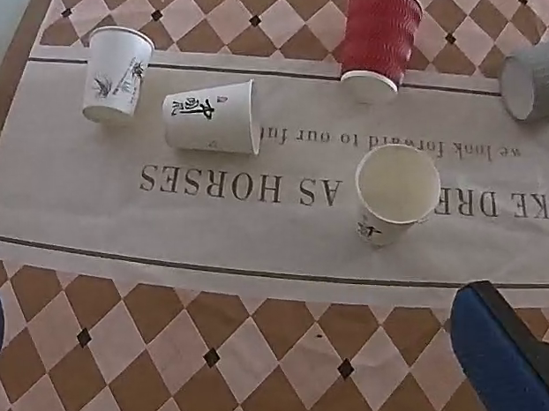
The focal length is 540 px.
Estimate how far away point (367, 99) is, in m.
0.571
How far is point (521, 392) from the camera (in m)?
0.077
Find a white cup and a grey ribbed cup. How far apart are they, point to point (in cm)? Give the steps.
White cup: pixel (203, 119), depth ≈ 51.4 cm
Grey ribbed cup: pixel (546, 79), depth ≈ 49.7 cm
Difference across the image ≈ 36.1 cm
Depth difference = 51.4 − 49.7 = 1.7 cm
Total distance = √(difference across the image² + depth difference²) = √(36.1² + 1.7²) = 36.1 cm
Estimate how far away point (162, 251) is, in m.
0.510
